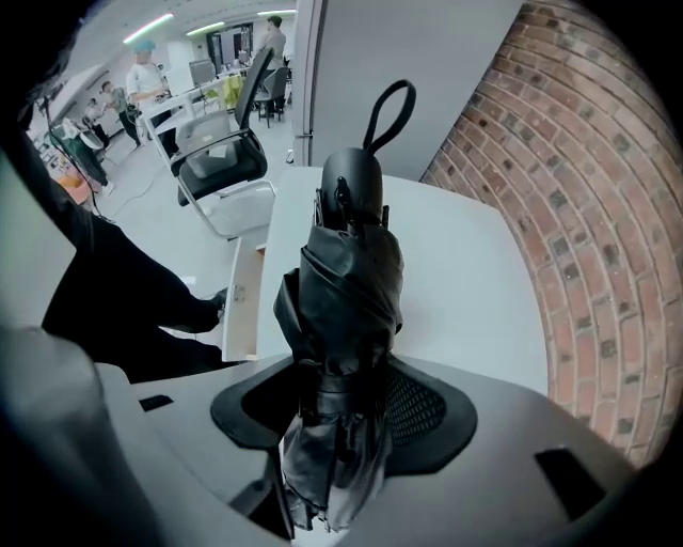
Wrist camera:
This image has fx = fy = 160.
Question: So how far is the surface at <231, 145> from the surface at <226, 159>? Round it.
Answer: About 3 in

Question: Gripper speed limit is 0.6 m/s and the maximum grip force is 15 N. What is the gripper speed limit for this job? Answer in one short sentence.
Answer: The gripper speed limit is 0.6 m/s.

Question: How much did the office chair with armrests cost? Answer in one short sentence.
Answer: The photo doesn't show what the chair cost, so I can't tell.

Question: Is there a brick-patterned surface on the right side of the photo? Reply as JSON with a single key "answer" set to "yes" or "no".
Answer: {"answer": "yes"}

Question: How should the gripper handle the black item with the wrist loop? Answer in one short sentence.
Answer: Grip it gently but firmly around its middle, and keep the loose fabric and wrist loop from snagging.

